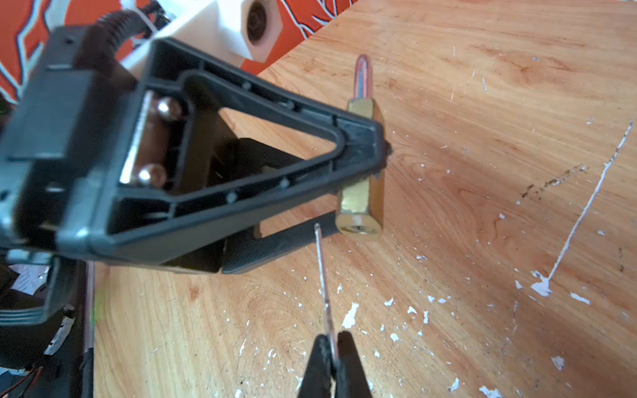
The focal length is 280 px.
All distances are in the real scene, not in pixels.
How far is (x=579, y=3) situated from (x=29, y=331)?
743 mm

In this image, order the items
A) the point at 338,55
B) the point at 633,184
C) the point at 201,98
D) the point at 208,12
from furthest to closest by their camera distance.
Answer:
the point at 338,55, the point at 633,184, the point at 208,12, the point at 201,98

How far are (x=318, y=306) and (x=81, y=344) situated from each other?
0.276m

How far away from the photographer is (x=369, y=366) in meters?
0.207

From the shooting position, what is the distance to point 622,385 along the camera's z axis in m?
0.153

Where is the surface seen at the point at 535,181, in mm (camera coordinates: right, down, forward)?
(191, -15, 235)

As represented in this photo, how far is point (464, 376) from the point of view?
18.3 centimetres

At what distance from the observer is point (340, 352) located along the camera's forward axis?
83mm

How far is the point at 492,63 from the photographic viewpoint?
338mm

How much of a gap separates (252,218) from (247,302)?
218 millimetres

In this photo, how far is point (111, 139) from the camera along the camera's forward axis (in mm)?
83

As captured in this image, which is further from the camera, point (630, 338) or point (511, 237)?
point (511, 237)

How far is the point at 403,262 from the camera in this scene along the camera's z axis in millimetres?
241

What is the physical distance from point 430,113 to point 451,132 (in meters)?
0.041

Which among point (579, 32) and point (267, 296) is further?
point (579, 32)

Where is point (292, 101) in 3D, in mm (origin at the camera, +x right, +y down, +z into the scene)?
(-8, -31, 93)

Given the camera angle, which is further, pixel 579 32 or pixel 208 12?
pixel 579 32

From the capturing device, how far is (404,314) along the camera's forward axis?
21.8 centimetres

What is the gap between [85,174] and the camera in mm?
79

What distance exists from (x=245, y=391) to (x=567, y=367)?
0.223 meters

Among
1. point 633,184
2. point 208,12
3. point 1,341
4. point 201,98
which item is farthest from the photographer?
point 1,341

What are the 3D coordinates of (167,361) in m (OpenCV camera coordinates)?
(-0.139, 0.140, 0.275)

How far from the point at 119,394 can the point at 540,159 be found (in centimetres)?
43.4
